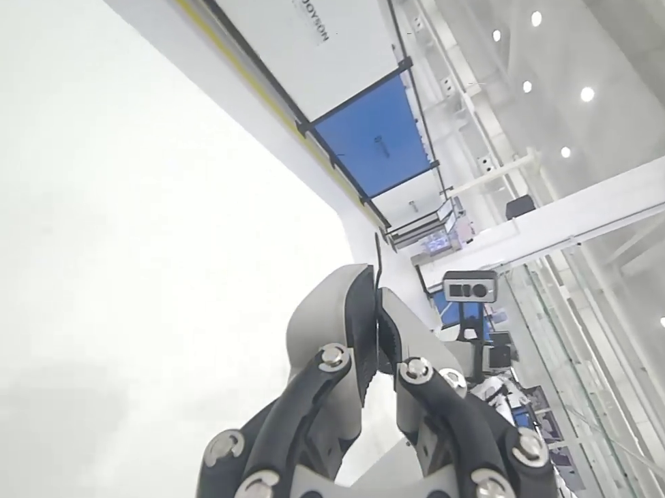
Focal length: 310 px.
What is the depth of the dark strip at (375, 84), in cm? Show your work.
Physical span: about 83.3 cm
Opposite edges: (316, 125), (411, 60)
Span in pixels = sqrt((411 - 316)^2 + (125 - 60)^2) = 115 px
Depth = focal length * physical span / span in pixels = 310 * 83.3 / 115 = 224.5 cm
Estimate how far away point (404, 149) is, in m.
2.894
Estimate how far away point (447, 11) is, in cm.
516.9
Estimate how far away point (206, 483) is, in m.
0.066
